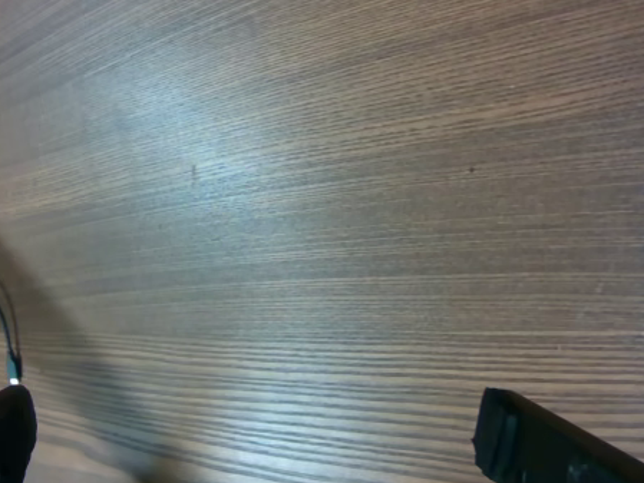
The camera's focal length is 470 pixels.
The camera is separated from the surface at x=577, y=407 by 284 millimetres.
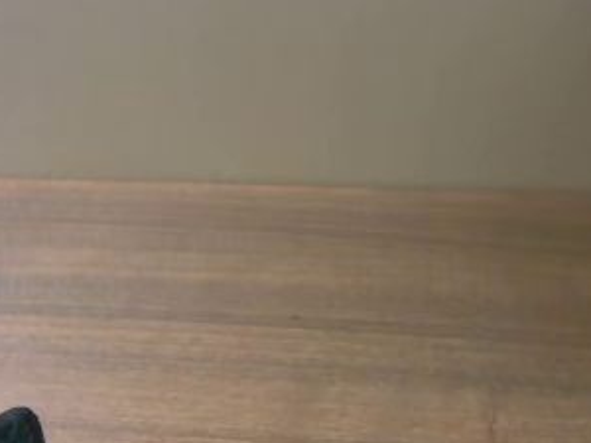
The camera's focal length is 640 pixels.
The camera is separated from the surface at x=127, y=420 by 363 millimetres.
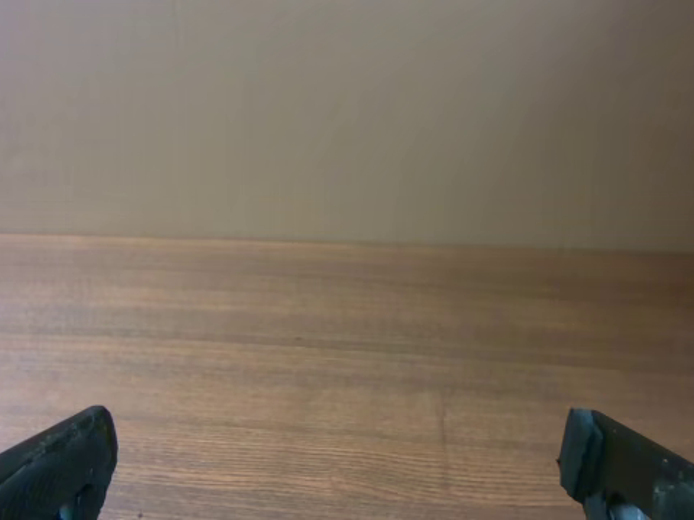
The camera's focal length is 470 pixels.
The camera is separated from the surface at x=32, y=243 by 620 millimetres.
